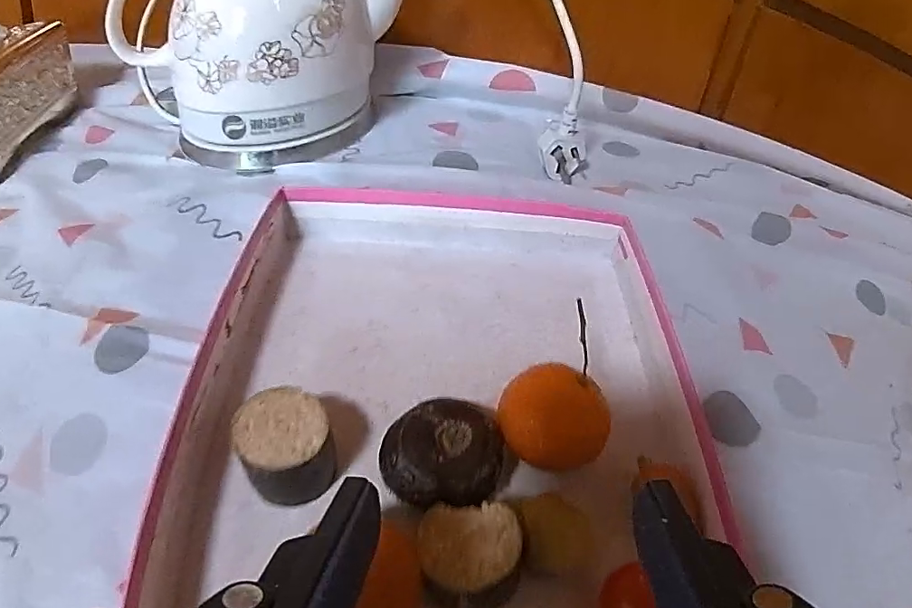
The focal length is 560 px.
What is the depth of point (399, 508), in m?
0.187
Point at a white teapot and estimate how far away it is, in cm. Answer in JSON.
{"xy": [275, 23], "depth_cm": 27.4}
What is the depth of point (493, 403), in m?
0.227
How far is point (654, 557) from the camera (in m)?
0.095
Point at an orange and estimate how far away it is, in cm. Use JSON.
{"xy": [552, 414], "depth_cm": 18.9}
